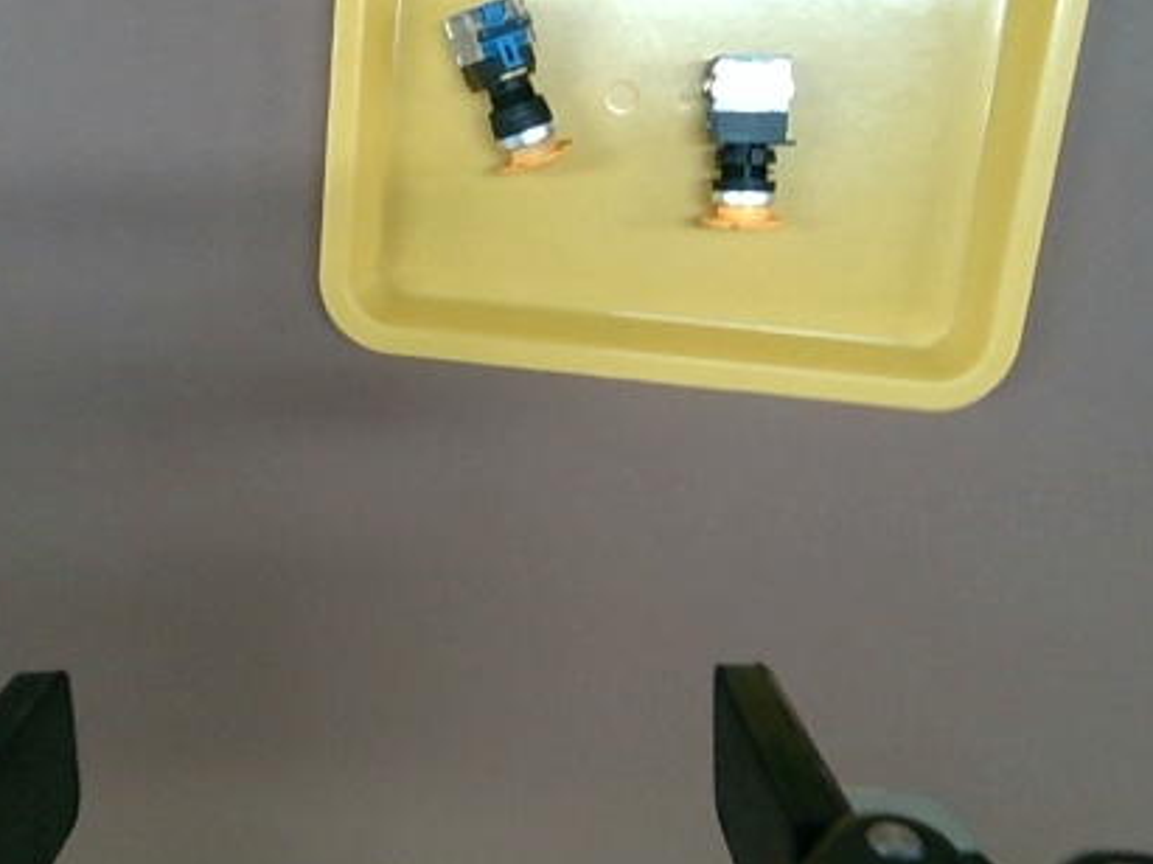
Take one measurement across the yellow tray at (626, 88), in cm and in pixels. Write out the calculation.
Actual size ≈ 33.0 cm
Endpoints: (335, 67), (1063, 121)
Size in the image = sqrt((1063 - 335)^2 + (121 - 67)^2) = 730 px
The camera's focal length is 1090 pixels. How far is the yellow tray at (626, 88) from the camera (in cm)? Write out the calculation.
Distance = focal length * actual size / size in the image = 1090 * 33.0 / 730 = 49.3 cm
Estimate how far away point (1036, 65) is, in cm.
48.3
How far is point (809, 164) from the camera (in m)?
0.519
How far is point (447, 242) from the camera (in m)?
0.544
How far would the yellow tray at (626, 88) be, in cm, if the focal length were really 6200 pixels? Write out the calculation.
Distance = focal length * actual size / size in the image = 6200 * 33.0 / 730 = 280.3 cm
